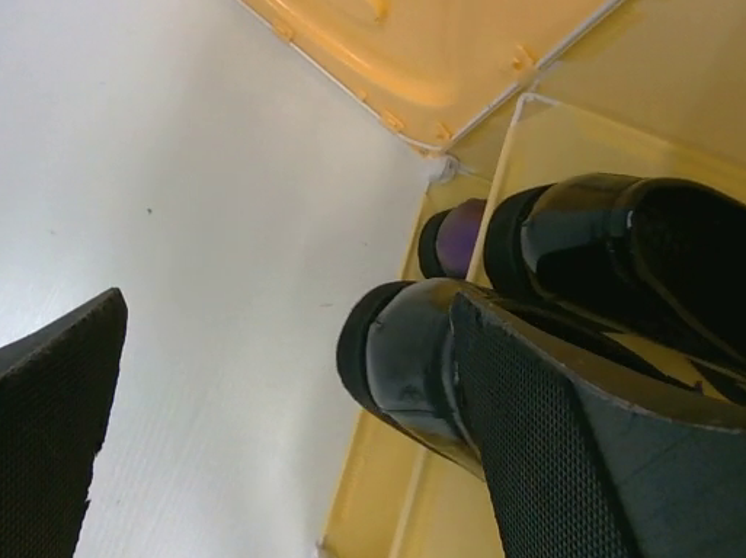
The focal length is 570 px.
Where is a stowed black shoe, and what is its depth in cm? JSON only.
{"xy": [655, 256], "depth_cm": 23.4}
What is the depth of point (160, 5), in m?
0.511
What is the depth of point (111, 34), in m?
0.501
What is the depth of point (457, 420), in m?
0.215
